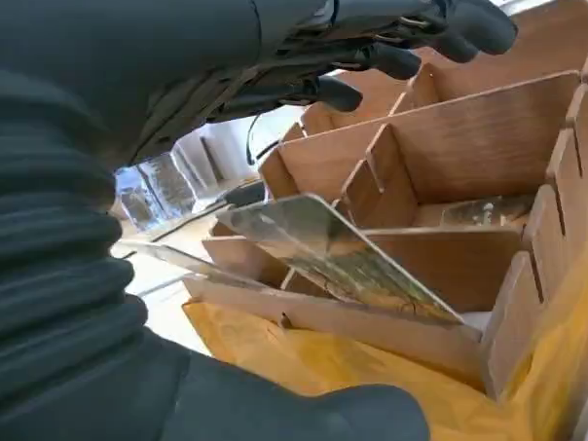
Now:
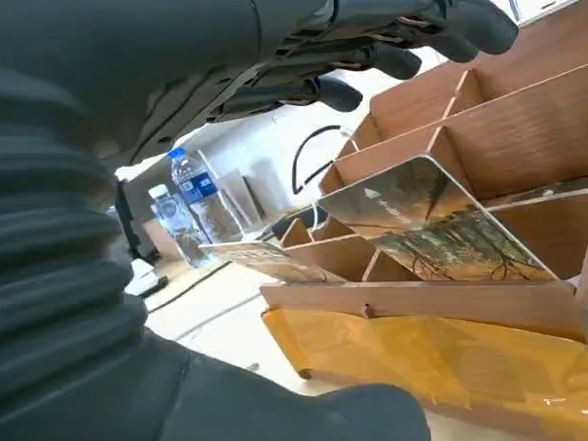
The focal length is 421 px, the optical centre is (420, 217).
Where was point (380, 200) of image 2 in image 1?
[278, 226]
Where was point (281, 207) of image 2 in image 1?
[240, 173]
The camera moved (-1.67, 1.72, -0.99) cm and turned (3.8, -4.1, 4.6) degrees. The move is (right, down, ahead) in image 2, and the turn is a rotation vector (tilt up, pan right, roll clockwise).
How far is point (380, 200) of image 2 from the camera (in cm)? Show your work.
In image 1: (278, 226)
Lens distortion: small
Corrected for the turn = (278, 226) rotated by (-3.8, 4.1, -4.6) degrees = (313, 264)
Shift in x = 313 - 380 = -67 px
Pixels from centre = 313 - 420 = -107 px
Depth = (focal length × move right - pixels from centre × move ahead) / shift = (421 × (-1.67) - (-107) × (-0.99)) / (-67) = (-703.07 - 105.93) / (-67) = -809 / (-67) = 12.1 cm
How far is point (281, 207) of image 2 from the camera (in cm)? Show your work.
In image 1: (240, 173)
Lens distortion: small
Corrected for the turn = (240, 173) rotated by (-3.8, 4.1, -4.6) degrees = (273, 215)
Shift in x = 273 - 281 = -8 px, too small to triangulate
Estimated depth ≈ 97.3 cm
